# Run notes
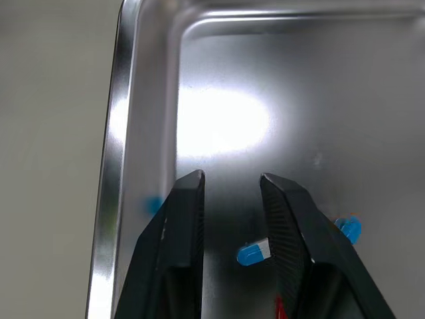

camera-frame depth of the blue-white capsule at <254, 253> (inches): 4.5
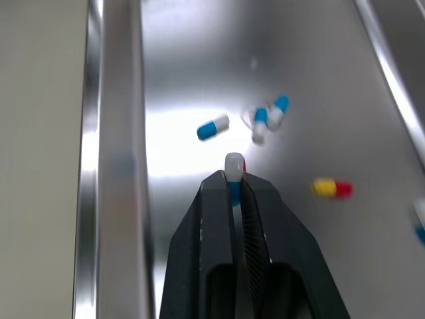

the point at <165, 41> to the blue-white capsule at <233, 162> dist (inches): 4.7
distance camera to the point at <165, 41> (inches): 7.2
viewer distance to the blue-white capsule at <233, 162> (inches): 4.3
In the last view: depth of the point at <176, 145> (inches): 6.1
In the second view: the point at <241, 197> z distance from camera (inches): 3.8
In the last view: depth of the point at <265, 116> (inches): 6.1
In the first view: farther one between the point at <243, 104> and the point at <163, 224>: point at <243, 104>
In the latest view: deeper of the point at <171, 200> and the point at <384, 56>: point at <384, 56>
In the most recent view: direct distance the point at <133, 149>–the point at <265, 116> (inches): 3.1
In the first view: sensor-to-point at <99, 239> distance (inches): 4.1
